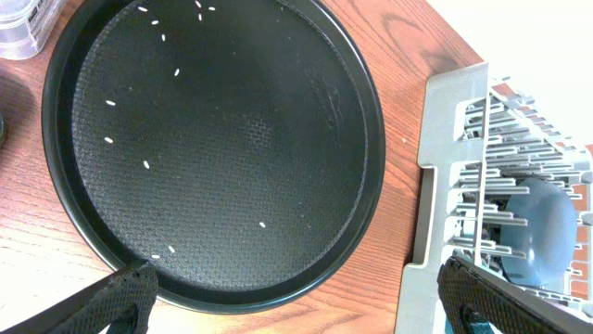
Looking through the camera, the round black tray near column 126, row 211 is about 10.0 inches away.
